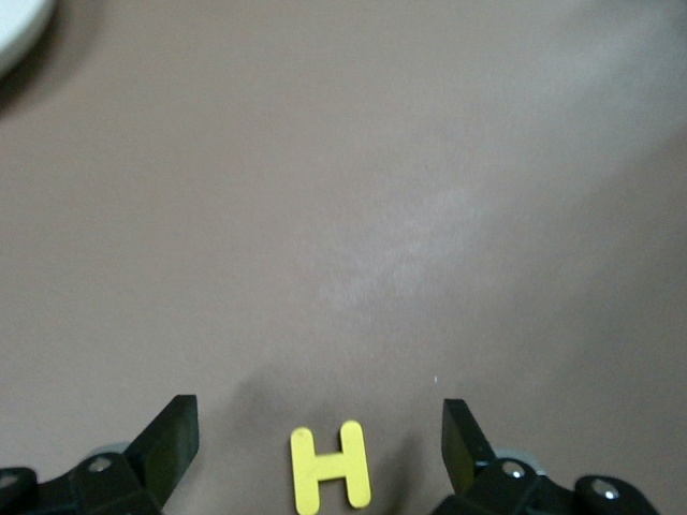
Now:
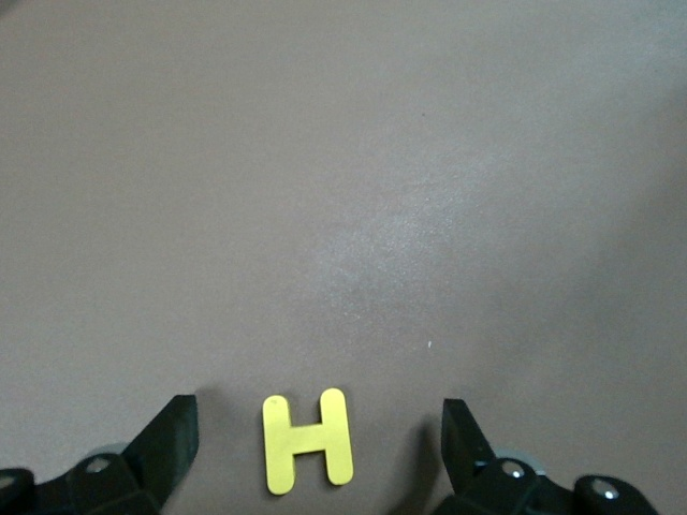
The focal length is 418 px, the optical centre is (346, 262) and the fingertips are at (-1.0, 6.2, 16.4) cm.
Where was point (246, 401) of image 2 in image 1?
[274, 430]
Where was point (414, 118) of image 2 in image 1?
[418, 172]
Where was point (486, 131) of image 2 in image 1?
[484, 182]
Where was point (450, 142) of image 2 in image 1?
[451, 193]
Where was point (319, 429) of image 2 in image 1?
[340, 457]
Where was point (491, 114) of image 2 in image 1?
[487, 166]
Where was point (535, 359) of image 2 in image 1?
[536, 371]
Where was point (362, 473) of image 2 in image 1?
[379, 498]
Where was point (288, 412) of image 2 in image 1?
[312, 443]
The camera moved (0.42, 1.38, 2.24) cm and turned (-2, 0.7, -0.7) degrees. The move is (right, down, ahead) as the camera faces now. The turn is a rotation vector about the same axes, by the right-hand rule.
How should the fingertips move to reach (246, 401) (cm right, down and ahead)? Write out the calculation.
Match in image 1: (274, 430)
Lens distortion: small
Without the rotation = (274, 430) rotated by (2, -0.7, 0.7) degrees = (268, 413)
Shift in x = 268 - 246 = 22 px
Pixels from centre = 268 - 346 = -78 px
Depth = (focal length * move right - pixels from centre * move ahead) / shift = (418 * 0.42 - (-78) * 2.24) / 22 = (175.56 - (-174.72)) / 22 = 350.28 / 22 = 15.9 cm
Right of the camera = (x - centre x) * depth / focal length = (246 - 346) * 15.9 / 418 = -3.8 cm
Down from the camera = (y - centre y) * depth / focal length = (401 - 262) * 15.9 / 418 = 5.3 cm
From the fingertips = (right, down, depth) - fingertips = (-3.8, 5.3, 15.9) - (-1.0, 6.2, 16.4) = (-2.8, -0.9, -0.5) cm
Between the fingers? maybe
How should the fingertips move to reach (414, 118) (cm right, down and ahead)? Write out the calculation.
Match in image 1: (418, 172)
Lens distortion: small
Without the rotation = (418, 172) rotated by (2, -0.7, 0.7) degrees = (415, 158)
Shift in y = 158 - 118 = 40 px
Pixels from centre = 158 - 262 = -104 px
Depth = (focal length * move down - pixels from centre * move ahead) / shift = (418 * 1.38 - (-104) * 2.24) / 40 = (576.84 - (-232.96)) / 40 = 809.8 / 40 = 20.2 cm
Right of the camera = (x - centre x) * depth / focal length = (414 - 346) * 20.2 / 418 = 3.3 cm
Down from the camera = (y - centre y) * depth / focal length = (118 - 262) * 20.2 / 418 = -7.0 cm
From the fingertips = (right, down, depth) - fingertips = (3.3, -7.0, 20.2) - (-1.0, 6.2, 16.4) = (4.3, -13.2, 3.8) cm
Between the fingers? no
